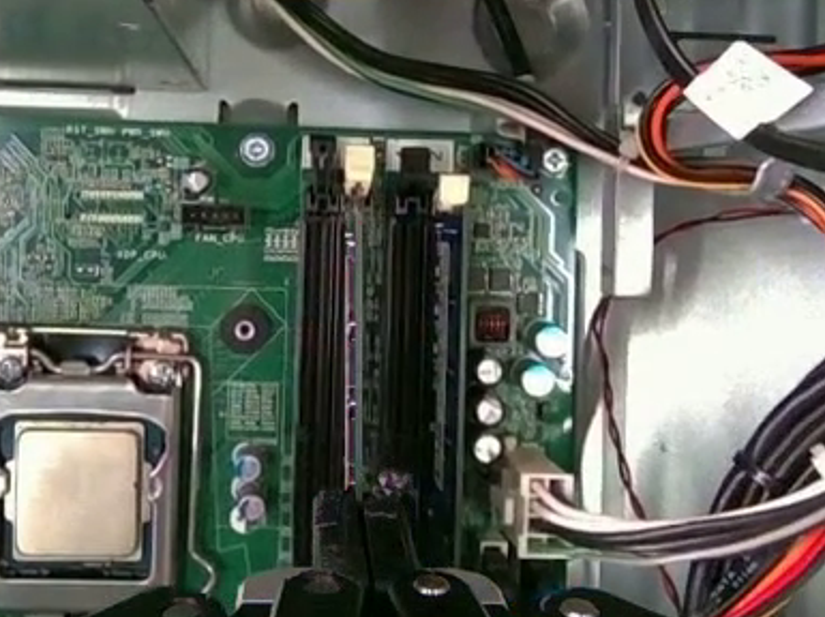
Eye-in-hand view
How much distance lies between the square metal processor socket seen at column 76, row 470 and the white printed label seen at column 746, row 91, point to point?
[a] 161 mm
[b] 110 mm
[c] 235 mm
[a]
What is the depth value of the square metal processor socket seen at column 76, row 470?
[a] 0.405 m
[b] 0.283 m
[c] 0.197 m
[c]
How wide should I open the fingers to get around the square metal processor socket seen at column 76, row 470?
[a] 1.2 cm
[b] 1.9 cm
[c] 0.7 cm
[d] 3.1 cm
[d]
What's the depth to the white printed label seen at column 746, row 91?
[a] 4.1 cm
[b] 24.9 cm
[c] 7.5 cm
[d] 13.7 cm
[d]
